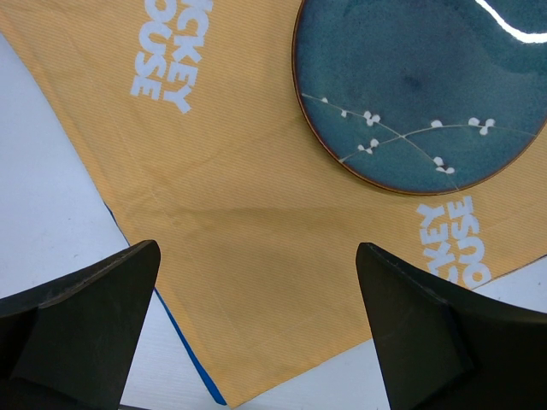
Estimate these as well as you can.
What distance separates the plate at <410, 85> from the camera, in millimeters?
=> 276 millimeters
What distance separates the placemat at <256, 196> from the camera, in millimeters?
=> 288 millimeters
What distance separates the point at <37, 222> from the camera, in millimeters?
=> 294 millimeters
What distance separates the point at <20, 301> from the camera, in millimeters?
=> 80 millimeters
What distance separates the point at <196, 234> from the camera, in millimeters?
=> 292 millimeters
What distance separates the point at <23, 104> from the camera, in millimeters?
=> 282 millimeters
